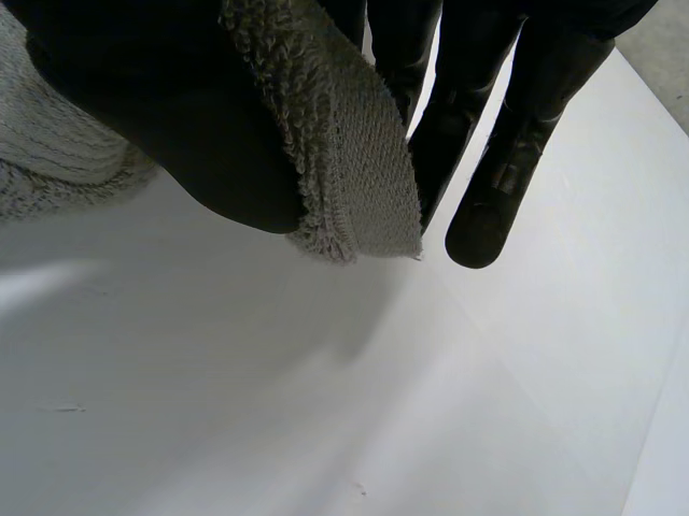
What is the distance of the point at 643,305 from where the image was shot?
32.0cm

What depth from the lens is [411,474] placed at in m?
0.18

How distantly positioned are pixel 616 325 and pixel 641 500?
107 mm

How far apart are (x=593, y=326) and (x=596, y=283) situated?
3.6 centimetres

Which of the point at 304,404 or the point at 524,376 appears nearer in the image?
the point at 304,404

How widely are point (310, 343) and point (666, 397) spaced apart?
274 millimetres

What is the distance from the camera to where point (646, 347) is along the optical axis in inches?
11.88

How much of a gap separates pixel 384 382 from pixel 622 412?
0.592ft

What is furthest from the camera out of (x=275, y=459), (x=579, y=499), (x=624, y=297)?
(x=624, y=297)

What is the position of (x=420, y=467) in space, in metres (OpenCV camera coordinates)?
(0.034, 0.091, 0.181)

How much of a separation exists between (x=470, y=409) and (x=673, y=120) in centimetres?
56.0

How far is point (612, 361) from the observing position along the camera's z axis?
27.5 centimetres

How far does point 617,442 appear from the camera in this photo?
0.25 m

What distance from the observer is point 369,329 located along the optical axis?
7.55 inches

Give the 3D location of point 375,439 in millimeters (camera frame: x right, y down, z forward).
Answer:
(14, 77, 175)

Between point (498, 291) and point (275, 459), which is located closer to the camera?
point (275, 459)

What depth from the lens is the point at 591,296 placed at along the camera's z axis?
0.951 ft

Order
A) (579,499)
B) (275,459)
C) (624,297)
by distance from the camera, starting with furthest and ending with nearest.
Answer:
(624,297) > (579,499) > (275,459)

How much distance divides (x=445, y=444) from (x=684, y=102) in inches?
23.79

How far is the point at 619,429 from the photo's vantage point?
0.26 m

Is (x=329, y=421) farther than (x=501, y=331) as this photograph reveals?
No

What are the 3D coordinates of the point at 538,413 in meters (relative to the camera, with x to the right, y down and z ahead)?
(0.107, 0.086, 0.227)

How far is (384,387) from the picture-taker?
0.18 m
